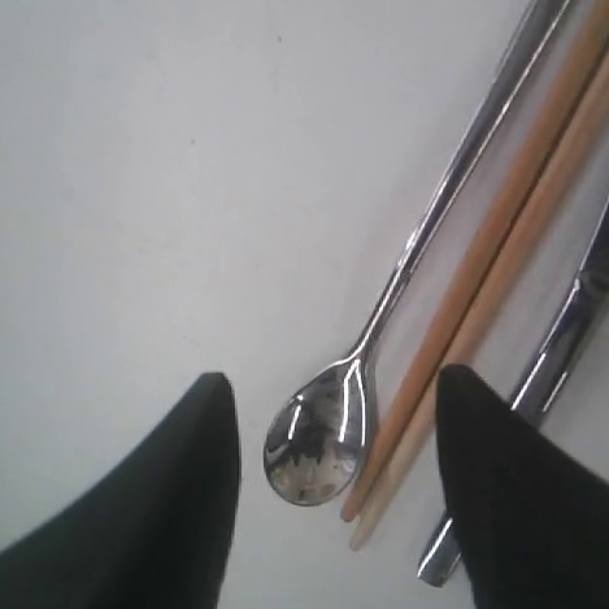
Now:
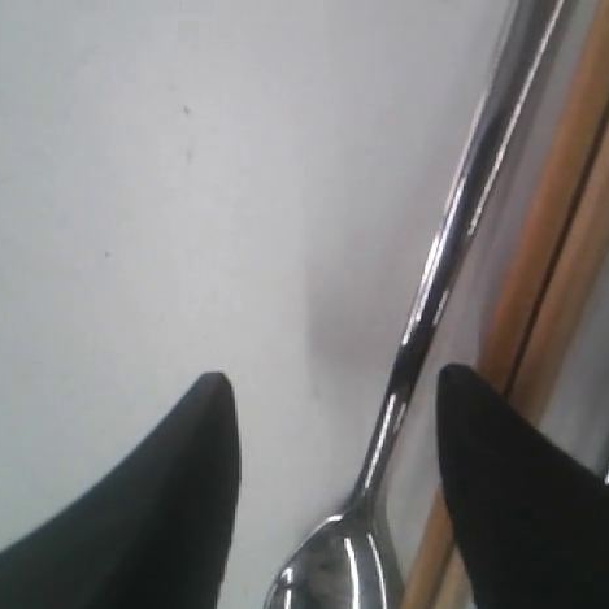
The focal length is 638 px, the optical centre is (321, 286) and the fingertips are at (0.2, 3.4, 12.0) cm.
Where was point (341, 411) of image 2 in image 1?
[355, 284]
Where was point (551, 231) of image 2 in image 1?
[534, 163]
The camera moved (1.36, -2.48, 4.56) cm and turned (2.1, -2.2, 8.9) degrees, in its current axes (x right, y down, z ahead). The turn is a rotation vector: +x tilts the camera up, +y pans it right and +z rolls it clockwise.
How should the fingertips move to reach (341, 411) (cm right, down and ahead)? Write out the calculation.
Same point in image 1: (355, 284)
Lens distortion: small
Without the rotation = (355, 284) rotated by (-2.1, 2.2, -8.9) degrees = (381, 300)
Parallax in y = 300 - 411 = -111 px
Pixels from centre = 300 - 286 = 14 px
Depth = (focal length * move down - pixels from centre * move ahead) / parallax = (638 * (-2.48) - 14 * 4.56) / (-111) = (-1582.24 - 63.84) / (-111) = -1646.08 / (-111) = 14.8 cm
Right of the camera = (x - centre x) * depth / focal length = (341 - 321) * 14.8 / 638 = 0.5 cm
Down from the camera = (y - centre y) * depth / focal length = (411 - 286) * 14.8 / 638 = 2.9 cm
From the fingertips = (right, down, depth) - fingertips = (0.5, 2.9, 14.8) - (0.2, 3.4, 12.0) = (0.3, -0.5, 2.8) cm
If I closed now, would that point be between the fingertips? no
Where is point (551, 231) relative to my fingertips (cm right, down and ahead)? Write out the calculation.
Same point in image 1: (534, 163)
Lens distortion: small
Without the rotation = (534, 163) rotated by (-2.1, 2.2, -8.9) degrees = (540, 152)
Parallax in y = 152 - 231 = -79 px
Pixels from centre = 152 - 286 = -134 px
Depth = (focal length * move down - pixels from centre * move ahead) / parallax = (638 * (-2.48) - (-134) * 4.56) / (-79) = (-1582.24 - (-611.04)) / (-79) = -971.2 / (-79) = 12.3 cm
Right of the camera = (x - centre x) * depth / focal length = (551 - 321) * 12.3 / 638 = 4.4 cm
Down from the camera = (y - centre y) * depth / focal length = (231 - 286) * 12.3 / 638 = -1.1 cm
From the fingertips = (right, down, depth) - fingertips = (4.4, -1.1, 12.3) - (0.2, 3.4, 12.0) = (4.2, -4.5, 0.3) cm
If I closed now, would that point be between the fingertips? no
